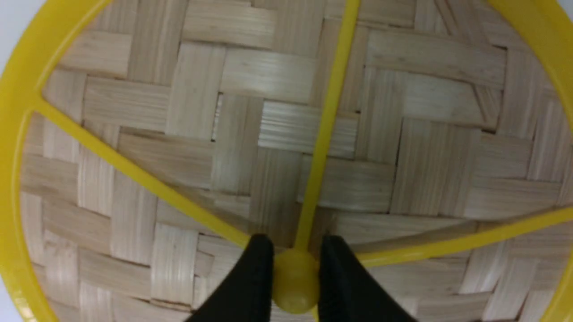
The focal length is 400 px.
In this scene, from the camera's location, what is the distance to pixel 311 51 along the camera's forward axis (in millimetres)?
118

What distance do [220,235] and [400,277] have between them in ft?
0.19

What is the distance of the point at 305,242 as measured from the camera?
0.403 feet

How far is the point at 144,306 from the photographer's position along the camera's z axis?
139 mm

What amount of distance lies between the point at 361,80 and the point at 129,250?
0.09 m

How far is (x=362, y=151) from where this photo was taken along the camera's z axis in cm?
12.0

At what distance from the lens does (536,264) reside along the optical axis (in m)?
0.14

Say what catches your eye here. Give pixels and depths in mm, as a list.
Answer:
- small yellow knob (296,279): 111 mm

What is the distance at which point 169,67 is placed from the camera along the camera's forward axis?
0.400 feet

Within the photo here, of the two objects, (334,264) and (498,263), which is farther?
(498,263)

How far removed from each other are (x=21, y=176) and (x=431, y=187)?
135 millimetres

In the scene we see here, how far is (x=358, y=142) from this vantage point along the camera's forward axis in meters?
0.12

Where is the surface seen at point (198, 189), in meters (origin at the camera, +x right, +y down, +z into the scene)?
(-0.028, 0.007, 0.125)

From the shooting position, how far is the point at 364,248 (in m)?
0.13

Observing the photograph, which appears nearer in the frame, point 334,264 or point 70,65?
point 334,264

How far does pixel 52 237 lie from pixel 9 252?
0.78 inches

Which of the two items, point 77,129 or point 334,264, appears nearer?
point 334,264

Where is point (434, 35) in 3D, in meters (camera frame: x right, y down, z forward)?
(0.043, -0.039, 0.119)
